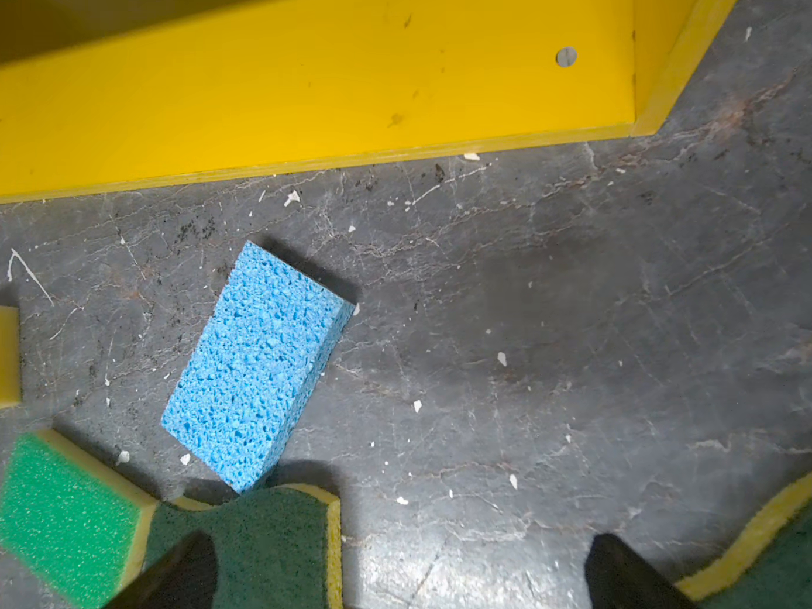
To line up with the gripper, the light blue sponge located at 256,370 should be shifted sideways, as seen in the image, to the right.
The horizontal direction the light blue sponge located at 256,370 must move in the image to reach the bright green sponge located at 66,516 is left.
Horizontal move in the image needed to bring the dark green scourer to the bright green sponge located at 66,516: left.
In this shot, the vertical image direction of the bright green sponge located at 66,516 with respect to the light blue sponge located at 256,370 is down.
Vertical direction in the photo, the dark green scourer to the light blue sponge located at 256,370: up.
